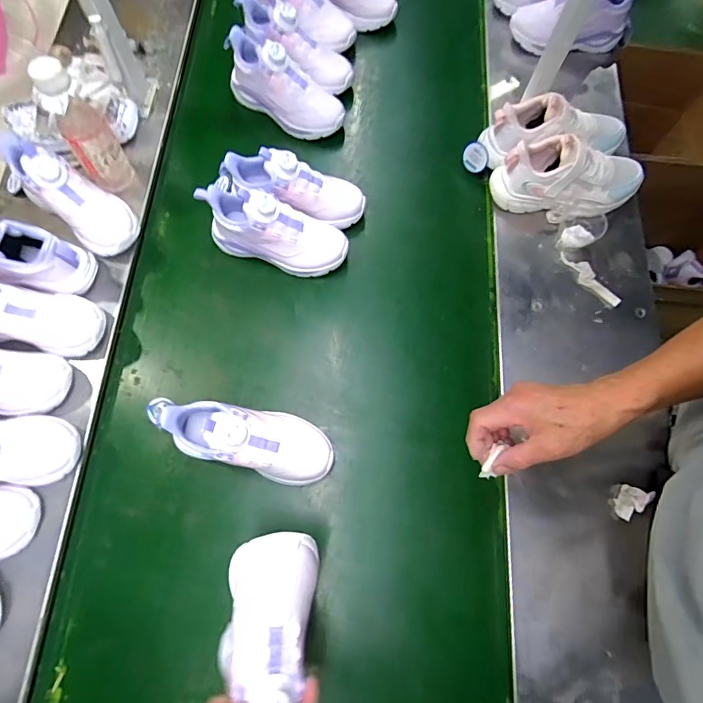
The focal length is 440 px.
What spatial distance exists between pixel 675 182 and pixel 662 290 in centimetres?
35.2

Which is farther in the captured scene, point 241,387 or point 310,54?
point 310,54

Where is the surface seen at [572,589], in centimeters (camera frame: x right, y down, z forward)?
(27.9, 30.1, 55.3)

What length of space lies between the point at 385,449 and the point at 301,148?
0.563 m

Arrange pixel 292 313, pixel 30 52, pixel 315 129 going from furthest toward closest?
1. pixel 30 52
2. pixel 315 129
3. pixel 292 313

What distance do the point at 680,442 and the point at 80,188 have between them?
889 millimetres

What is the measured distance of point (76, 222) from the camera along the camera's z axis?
644 mm

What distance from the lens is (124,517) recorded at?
0.583 m

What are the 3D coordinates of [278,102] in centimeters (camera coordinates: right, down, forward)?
(-12.8, -43.9, 77.2)

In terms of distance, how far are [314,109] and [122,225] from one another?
1.250 ft

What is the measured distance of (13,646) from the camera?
53.0 centimetres

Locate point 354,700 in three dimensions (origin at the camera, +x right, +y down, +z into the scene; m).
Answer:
(0.004, 0.429, 0.540)

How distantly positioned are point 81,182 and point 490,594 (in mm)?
821

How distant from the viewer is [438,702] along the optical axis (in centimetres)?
54.3

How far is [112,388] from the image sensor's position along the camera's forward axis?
0.644 m

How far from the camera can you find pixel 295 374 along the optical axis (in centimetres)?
66.3

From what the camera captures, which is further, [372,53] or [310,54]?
[372,53]

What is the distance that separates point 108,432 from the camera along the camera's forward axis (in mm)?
627

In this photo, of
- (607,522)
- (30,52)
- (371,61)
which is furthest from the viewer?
(30,52)

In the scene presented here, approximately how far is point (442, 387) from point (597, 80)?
66.2 cm

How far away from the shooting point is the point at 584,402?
1.345 feet

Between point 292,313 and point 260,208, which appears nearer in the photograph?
point 260,208

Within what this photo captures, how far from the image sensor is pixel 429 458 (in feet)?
2.043
